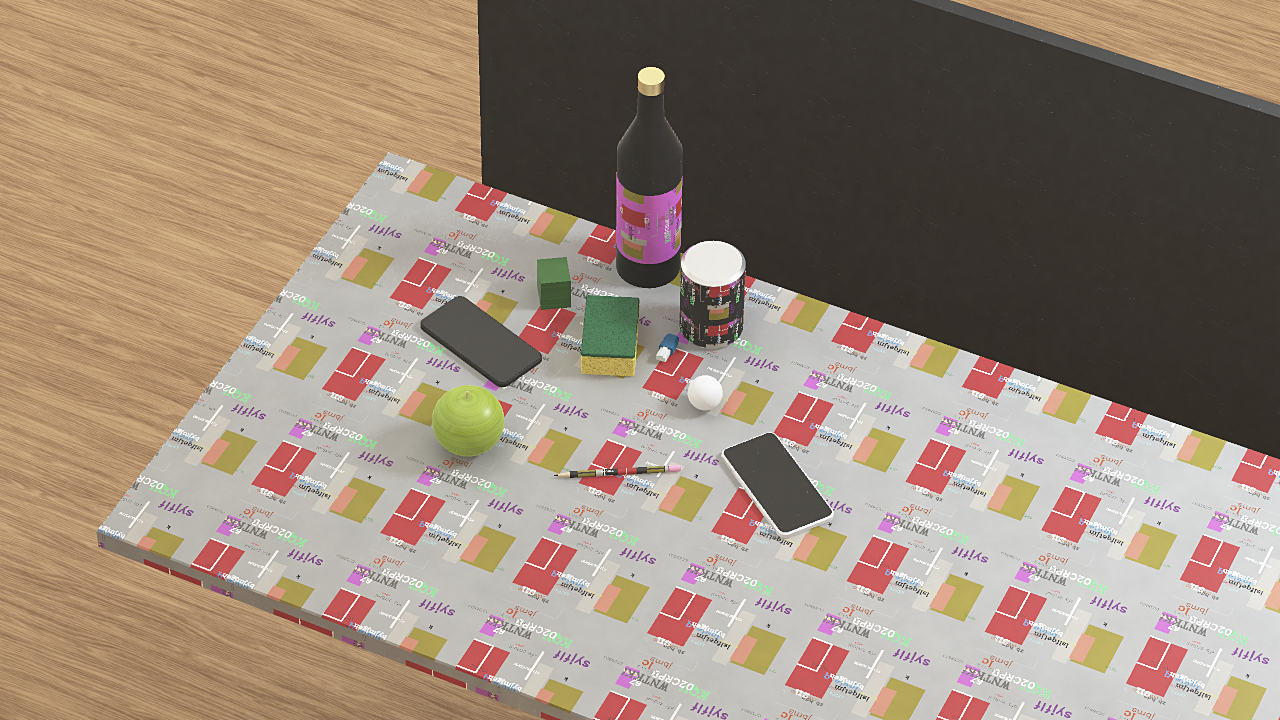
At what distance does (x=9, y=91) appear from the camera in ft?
20.379

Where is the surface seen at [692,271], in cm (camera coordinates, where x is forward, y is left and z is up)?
(471.3, -6.0, 10.1)

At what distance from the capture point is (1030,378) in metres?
4.753

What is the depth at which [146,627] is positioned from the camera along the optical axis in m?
5.486

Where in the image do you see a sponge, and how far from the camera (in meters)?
(610, 335), 4.744 meters

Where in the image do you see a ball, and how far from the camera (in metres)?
(705,392), 4.685 metres

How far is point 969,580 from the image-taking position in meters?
4.540

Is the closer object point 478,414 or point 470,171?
point 478,414

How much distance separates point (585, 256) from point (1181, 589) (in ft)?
2.739

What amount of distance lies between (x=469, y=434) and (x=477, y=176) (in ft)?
5.006

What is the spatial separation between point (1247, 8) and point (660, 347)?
191.7 cm

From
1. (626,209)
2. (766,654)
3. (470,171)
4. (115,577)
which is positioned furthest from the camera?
(470,171)

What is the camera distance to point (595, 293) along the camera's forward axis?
484.2cm

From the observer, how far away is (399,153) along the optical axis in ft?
20.098

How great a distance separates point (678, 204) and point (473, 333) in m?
0.280

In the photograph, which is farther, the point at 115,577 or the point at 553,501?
the point at 115,577

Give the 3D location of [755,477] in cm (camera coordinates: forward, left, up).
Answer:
(463.1, -12.9, -13.2)

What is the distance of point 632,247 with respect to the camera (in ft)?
15.773

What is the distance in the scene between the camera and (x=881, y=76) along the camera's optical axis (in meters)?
4.919
